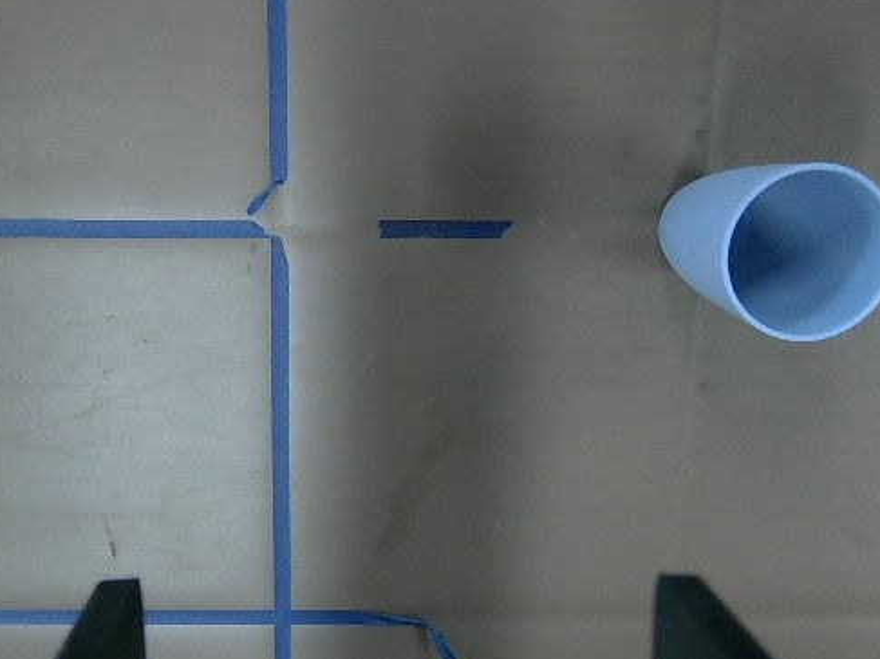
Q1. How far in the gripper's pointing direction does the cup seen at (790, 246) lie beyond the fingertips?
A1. approx. 28.4 centimeters

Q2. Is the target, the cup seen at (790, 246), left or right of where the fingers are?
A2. right

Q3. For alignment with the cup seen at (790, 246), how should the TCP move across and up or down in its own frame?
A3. right 22.5 centimeters, up 4.8 centimeters

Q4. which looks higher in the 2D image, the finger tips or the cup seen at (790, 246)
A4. the cup seen at (790, 246)

